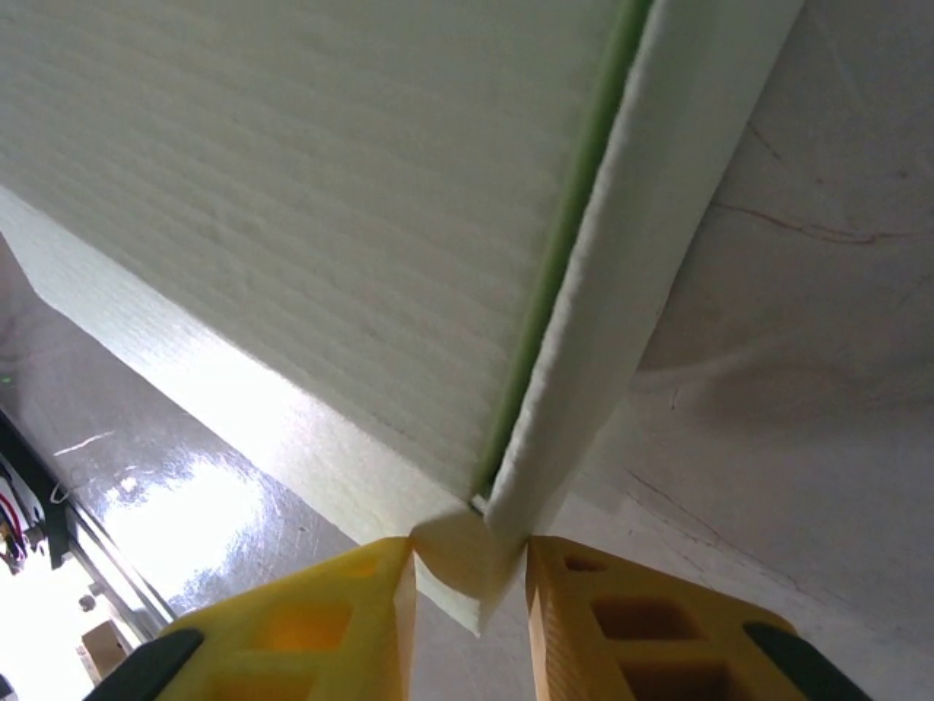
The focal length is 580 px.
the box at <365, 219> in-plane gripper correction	0.5 inches left, 2.2 inches up.
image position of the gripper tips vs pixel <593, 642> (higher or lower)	Higher.
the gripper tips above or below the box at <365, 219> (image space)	Below.
